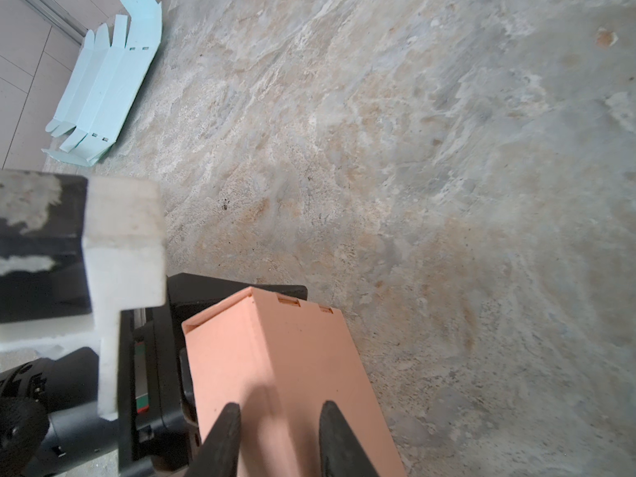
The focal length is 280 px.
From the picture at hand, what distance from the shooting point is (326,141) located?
23.5 centimetres

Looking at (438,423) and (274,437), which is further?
(438,423)

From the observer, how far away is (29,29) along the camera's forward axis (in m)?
0.53

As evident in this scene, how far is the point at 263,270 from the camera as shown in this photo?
0.738 feet

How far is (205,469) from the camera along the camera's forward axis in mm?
58

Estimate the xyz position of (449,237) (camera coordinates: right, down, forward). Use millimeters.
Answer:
(76, 1, 181)

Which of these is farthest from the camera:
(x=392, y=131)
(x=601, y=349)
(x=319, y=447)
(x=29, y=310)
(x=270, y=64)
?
(x=270, y=64)

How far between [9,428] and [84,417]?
2.8 centimetres

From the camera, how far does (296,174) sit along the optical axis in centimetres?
23.9

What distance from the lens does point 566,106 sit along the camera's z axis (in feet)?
0.59

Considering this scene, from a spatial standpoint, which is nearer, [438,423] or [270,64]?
[438,423]

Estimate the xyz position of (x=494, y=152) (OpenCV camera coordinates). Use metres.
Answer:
(0.101, -0.046, 0.186)

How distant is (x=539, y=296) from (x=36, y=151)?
32.83 inches

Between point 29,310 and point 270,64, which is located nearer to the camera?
point 29,310

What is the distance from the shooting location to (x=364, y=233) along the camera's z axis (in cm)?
20.1

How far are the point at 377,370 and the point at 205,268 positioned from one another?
17.0 cm

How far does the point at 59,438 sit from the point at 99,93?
537 millimetres

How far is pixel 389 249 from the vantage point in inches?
7.56

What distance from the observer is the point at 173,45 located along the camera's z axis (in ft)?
1.25

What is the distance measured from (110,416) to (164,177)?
0.897ft

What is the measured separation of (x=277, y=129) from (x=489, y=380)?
23.2 cm

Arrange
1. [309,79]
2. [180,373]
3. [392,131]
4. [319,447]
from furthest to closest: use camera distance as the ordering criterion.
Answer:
[309,79], [392,131], [180,373], [319,447]

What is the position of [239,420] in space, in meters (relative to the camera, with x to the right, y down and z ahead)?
(-0.026, 0.056, 0.085)
